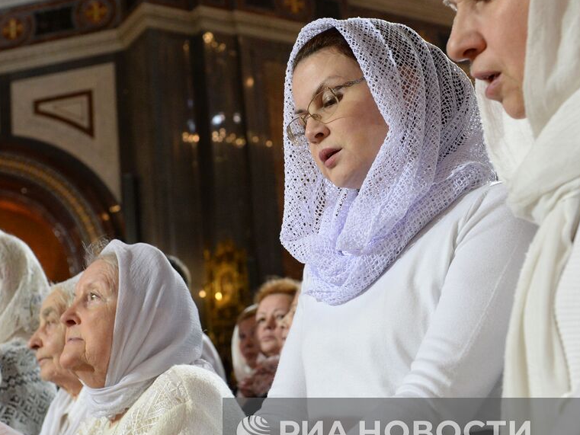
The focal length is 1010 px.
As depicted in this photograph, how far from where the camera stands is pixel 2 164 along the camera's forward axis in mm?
8739

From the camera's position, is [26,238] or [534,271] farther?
[26,238]

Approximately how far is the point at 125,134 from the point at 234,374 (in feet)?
12.0

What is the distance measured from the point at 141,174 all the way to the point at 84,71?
1208 millimetres

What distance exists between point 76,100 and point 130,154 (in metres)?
0.77

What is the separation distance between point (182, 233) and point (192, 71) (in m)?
1.39

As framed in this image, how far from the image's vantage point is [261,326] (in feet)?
14.1

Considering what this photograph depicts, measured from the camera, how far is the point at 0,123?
884 cm

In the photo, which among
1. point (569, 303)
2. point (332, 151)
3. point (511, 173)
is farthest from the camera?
point (332, 151)

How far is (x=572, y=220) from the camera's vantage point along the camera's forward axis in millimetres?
1187

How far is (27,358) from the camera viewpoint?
3.31 meters

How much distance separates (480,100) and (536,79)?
0.41m

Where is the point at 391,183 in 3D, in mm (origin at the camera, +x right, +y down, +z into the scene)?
(177, -60, 1789)

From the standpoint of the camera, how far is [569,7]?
46.7 inches

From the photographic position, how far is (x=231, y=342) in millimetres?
7224

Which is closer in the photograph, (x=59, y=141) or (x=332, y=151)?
(x=332, y=151)

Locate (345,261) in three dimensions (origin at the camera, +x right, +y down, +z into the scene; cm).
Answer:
(10, 8, 184)

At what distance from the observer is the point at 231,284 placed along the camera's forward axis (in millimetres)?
7530

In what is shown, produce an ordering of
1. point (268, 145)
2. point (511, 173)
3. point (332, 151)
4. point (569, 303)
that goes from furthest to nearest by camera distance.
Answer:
point (268, 145)
point (332, 151)
point (511, 173)
point (569, 303)

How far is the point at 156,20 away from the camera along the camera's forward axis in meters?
8.31

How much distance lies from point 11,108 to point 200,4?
1988 mm

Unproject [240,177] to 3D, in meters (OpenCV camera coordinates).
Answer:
(-0.39, -0.31, 8.01)

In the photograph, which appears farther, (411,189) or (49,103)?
(49,103)
